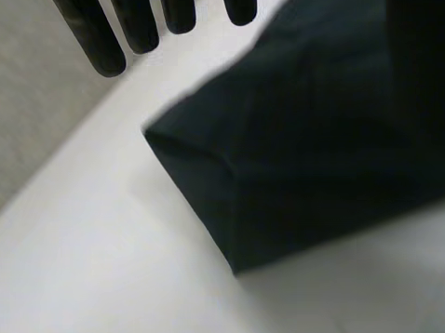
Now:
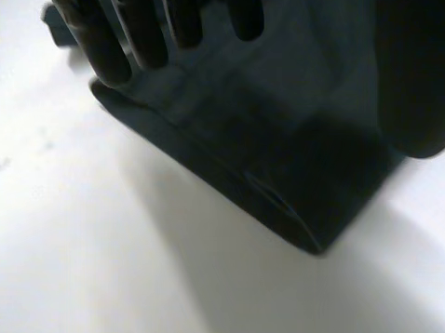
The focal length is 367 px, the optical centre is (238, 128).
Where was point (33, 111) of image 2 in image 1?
out of view
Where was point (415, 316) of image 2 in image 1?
out of view
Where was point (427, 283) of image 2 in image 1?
out of view
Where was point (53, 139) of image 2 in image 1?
out of view
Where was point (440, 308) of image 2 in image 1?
out of view
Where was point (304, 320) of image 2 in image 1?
out of view
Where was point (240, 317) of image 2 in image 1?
out of view
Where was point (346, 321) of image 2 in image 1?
out of view
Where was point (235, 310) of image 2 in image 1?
out of view
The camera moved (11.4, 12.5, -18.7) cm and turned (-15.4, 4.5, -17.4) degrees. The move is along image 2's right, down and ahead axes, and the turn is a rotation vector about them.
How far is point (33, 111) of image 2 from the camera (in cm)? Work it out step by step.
Match in image 1: out of view, so can't triangulate
Estimated depth ≈ 31.2 cm
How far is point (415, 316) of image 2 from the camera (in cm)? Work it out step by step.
Match in image 1: out of view, so can't triangulate
Estimated depth ≈ 14.2 cm
